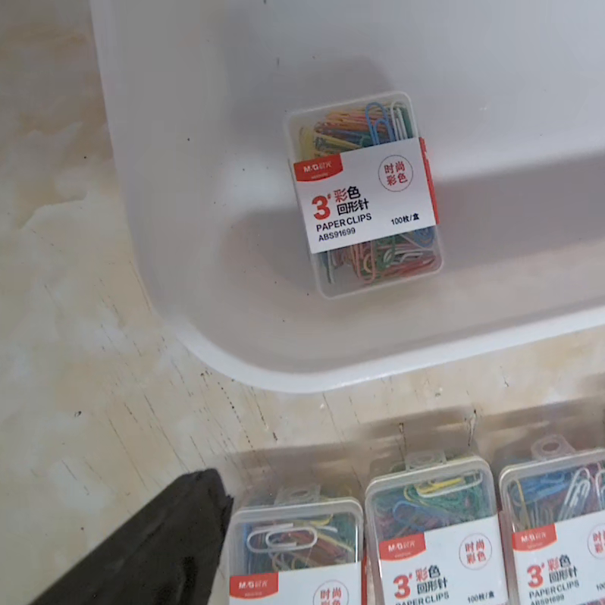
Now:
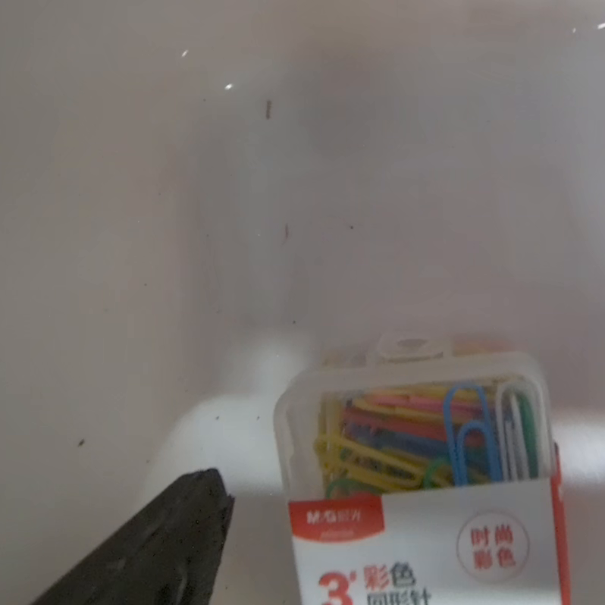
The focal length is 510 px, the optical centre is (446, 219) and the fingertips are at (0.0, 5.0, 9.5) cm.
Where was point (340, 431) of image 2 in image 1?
[316, 131]
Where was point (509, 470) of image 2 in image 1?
[398, 136]
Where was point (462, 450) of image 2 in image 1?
[375, 130]
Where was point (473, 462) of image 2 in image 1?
[381, 136]
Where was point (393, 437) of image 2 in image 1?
[342, 132]
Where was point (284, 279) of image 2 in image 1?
[278, 87]
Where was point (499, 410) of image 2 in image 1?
[391, 113]
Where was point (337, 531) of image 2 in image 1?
[319, 174]
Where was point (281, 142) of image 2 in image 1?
[273, 15]
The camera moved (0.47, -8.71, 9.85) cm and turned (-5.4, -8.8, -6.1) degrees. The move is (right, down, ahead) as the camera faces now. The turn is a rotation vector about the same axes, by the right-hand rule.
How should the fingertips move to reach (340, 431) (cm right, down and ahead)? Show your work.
Match in image 1: (316, 131)
Lens distortion: small
Corrected for the turn = (316, 131) rotated by (5.4, 8.8, 6.1) degrees = (407, 74)
Disparity in y = 74 - 431 = -357 px
Pixels from centre = 74 - 219 = -145 px
Depth = (focal length * move down - pixels from centre * move ahead) / disparity = (510 * (-8.71) - (-145) * 9.85) / (-357) = (-4442.1 - (-1428.25)) / (-357) = -3013.85 / (-357) = 8.4 cm
Right of the camera ~ -1.8 cm
Down from the camera ~ 3.3 cm
From the fingertips = (right, down, depth) - fingertips = (-1.8, 3.3, 8.4) - (0.0, 5.0, 9.5) = (-1.8, -1.7, -1.1) cm
Between the fingers? no
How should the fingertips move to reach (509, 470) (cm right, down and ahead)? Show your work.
Match in image 1: (398, 136)
Lens distortion: small
Corrected for the turn = (398, 136) rotated by (5.4, 8.8, 6.1) degrees = (488, 85)
Disparity in y = 85 - 470 = -385 px
Pixels from centre = 85 - 219 = -134 px
Depth = (focal length * move down - pixels from centre * move ahead) / disparity = (510 * (-8.71) - (-134) * 9.85) / (-385) = (-4442.1 - (-1319.9)) / (-385) = -3122.2 / (-385) = 8.1 cm
Right of the camera ~ 1.0 cm
Down from the camera ~ 3.7 cm
From the fingertips = (right, down, depth) - fingertips = (1.0, 3.7, 8.1) - (0.0, 5.0, 9.5) = (1.0, -1.3, -1.4) cm
Between the fingers? no
